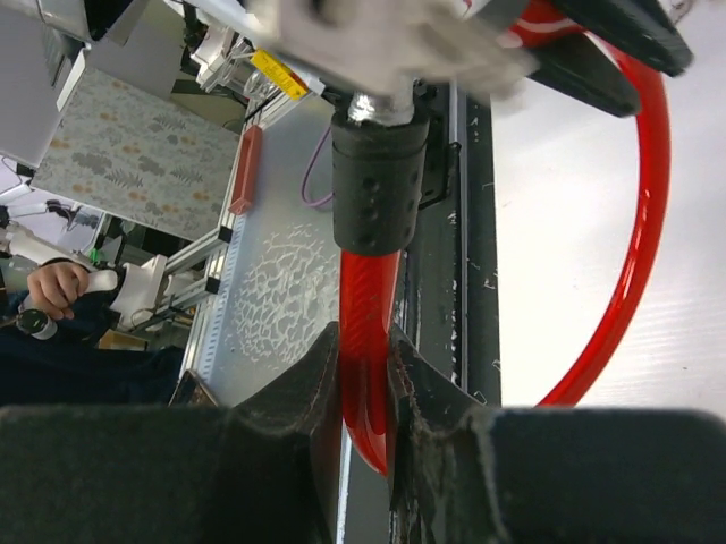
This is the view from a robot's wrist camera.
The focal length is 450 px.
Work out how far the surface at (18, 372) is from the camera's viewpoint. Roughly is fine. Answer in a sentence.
The surface at (18, 372) has a depth from the camera of 88 cm.

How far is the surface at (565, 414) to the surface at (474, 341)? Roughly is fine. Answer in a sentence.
A straight line from the surface at (565, 414) to the surface at (474, 341) would be 39 cm long.

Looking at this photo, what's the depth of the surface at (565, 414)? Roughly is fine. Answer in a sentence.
Along the camera's viewing axis, the surface at (565, 414) is 3 cm out.

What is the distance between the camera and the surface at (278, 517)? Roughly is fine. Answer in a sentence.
The camera is separated from the surface at (278, 517) by 5 cm.

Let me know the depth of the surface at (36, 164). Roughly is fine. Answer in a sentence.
The distance between the lens and the surface at (36, 164) is 194 cm.

